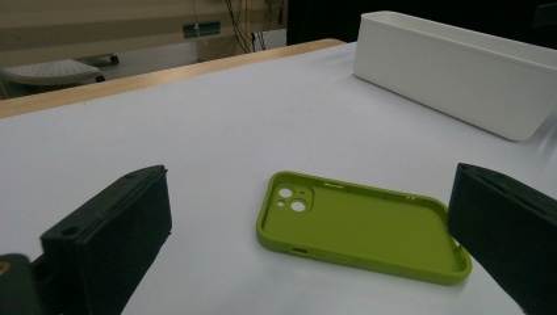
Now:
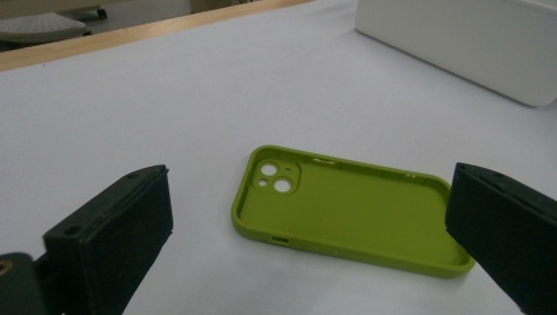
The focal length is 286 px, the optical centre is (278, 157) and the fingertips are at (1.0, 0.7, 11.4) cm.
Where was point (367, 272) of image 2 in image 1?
[376, 279]
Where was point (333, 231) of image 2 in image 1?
[345, 244]
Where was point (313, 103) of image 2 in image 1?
[320, 136]
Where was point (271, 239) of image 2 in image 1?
[292, 250]
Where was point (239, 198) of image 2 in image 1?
[262, 216]
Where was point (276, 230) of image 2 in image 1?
[296, 241]
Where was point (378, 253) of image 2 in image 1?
[386, 261]
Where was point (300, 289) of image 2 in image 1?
[319, 293]
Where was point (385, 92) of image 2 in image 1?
[383, 128]
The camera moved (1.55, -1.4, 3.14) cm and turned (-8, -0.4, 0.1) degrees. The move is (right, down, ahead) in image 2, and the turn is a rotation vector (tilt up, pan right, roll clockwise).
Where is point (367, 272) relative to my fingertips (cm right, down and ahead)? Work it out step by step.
Same point in image 1: (376, 279)
Lens distortion: small
Corrected for the turn = (376, 279) rotated by (8, 0.4, -0.1) degrees = (374, 234)
Shift in y = 234 - 272 = -38 px
Pixels from centre = 234 - 157 = 77 px
Depth = (focal length * move down - pixels from centre * move ahead) / shift = (286 * (-1.4) - 77 * 3.14) / (-38) = (-400.4 - 241.78) / (-38) = -642.18 / (-38) = 16.9 cm
Right of the camera = (x - centre x) * depth / focal length = (367 - 278) * 16.9 / 286 = 5.3 cm
Down from the camera = (y - centre y) * depth / focal length = (272 - 157) * 16.9 / 286 = 6.8 cm
Offset = (right, down, depth) - fingertips = (5.3, 6.8, 16.9) - (1.0, 0.7, 11.4) = (4.3, 6.1, 5.5) cm
Between the fingers? no
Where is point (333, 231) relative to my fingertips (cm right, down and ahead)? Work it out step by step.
Same point in image 1: (345, 244)
Lens distortion: small
Corrected for the turn = (345, 244) rotated by (8, 0.4, -0.1) degrees = (345, 202)
Shift in y = 202 - 231 = -29 px
Pixels from centre = 202 - 157 = 45 px
Depth = (focal length * move down - pixels from centre * move ahead) / shift = (286 * (-1.4) - 45 * 3.14) / (-29) = (-400.4 - 141.3) / (-29) = -541.7 / (-29) = 18.7 cm
Right of the camera = (x - centre x) * depth / focal length = (333 - 278) * 18.7 / 286 = 3.6 cm
Down from the camera = (y - centre y) * depth / focal length = (231 - 157) * 18.7 / 286 = 4.8 cm
Offset = (right, down, depth) - fingertips = (3.6, 4.8, 18.7) - (1.0, 0.7, 11.4) = (2.6, 4.1, 7.3) cm
Between the fingers? no
